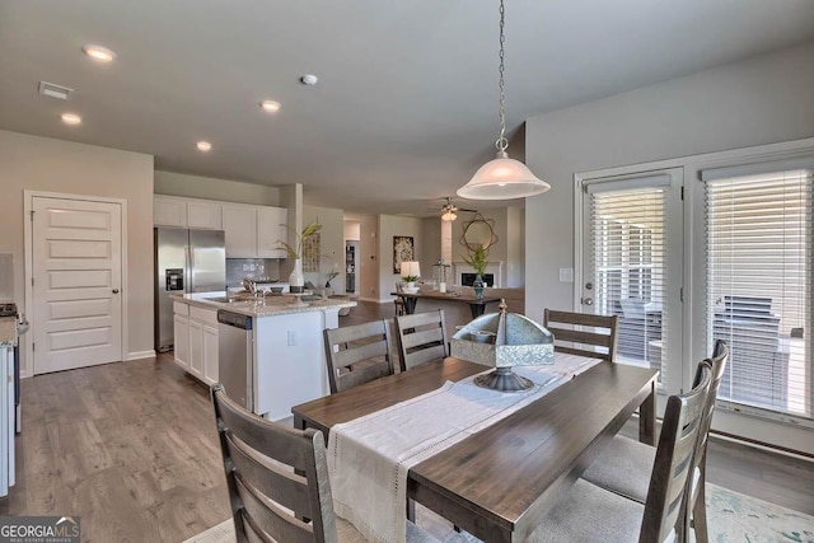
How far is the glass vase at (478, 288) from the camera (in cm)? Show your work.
Endpoints: (478, 274), (478, 299)
Actual size ≈ 25.5 cm
Size in the image = 299 − 274 = 25 px
Focal length ≈ 380 px
Distance = focal length × actual size ÷ size in the image = 380 × 25.5 ÷ 25 = 387.6 cm
